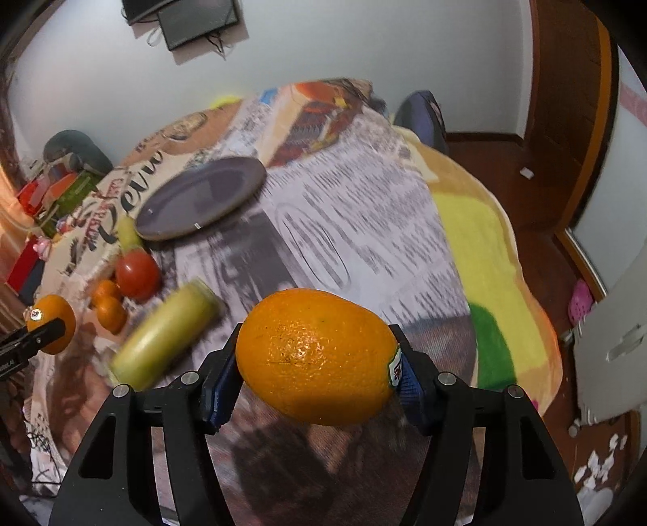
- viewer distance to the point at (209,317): 0.18 metres.
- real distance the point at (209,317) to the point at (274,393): 0.12 metres.
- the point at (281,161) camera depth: 0.33 metres.
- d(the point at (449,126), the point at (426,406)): 1.82 metres.
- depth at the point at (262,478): 0.10 metres.
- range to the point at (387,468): 0.10 metres.
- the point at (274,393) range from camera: 0.08 metres.
